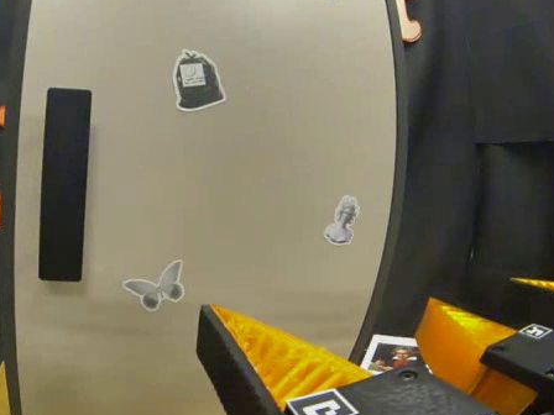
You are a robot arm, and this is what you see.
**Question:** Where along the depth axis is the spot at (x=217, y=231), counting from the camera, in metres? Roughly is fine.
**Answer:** 0.31 m.

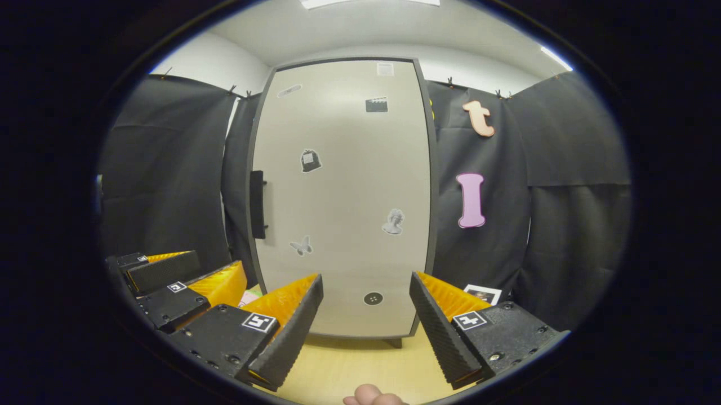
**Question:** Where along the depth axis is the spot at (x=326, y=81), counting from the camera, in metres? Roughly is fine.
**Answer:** 0.27 m.

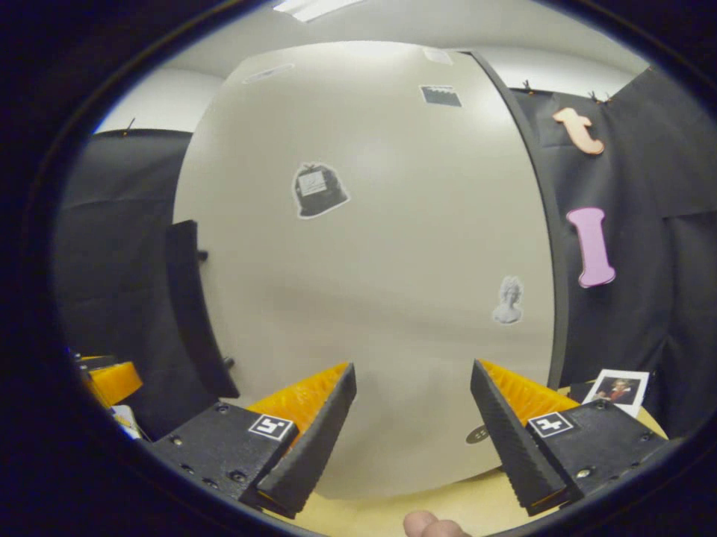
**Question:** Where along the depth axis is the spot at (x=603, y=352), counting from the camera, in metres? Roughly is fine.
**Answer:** 0.45 m.

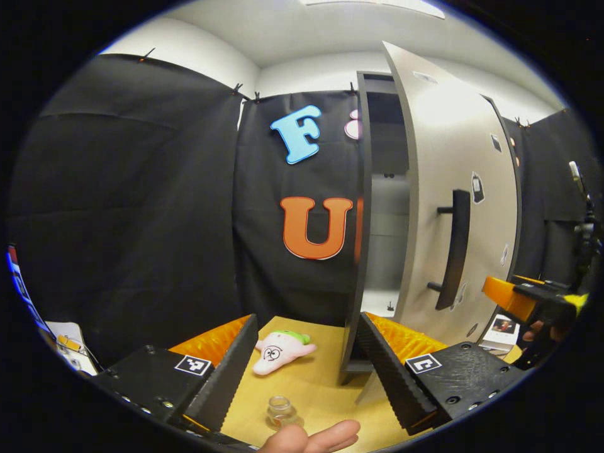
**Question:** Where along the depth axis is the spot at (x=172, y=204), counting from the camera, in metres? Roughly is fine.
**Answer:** 0.66 m.

